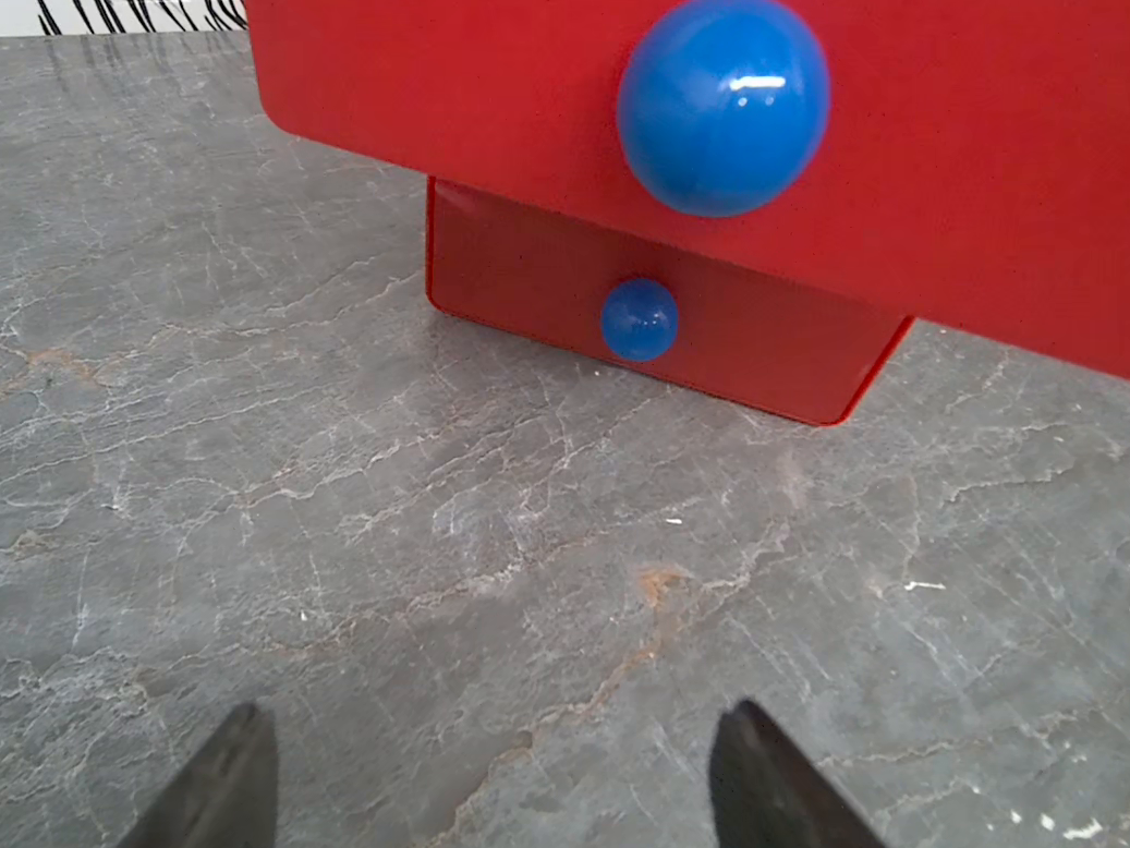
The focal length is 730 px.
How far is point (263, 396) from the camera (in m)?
0.299
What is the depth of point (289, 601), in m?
0.242
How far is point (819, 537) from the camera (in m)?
0.277
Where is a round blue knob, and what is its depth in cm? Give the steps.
Position in the image: (726, 86)
Opposite edges: (650, 31), (796, 177)
Size in pixels = √((796 − 650)² + (177 − 31)²) = 206 px
Physical size ≈ 2.9 cm
Depth = focal length × physical size / size in pixels = 730 × 2.9 / 206 = 10.3 cm
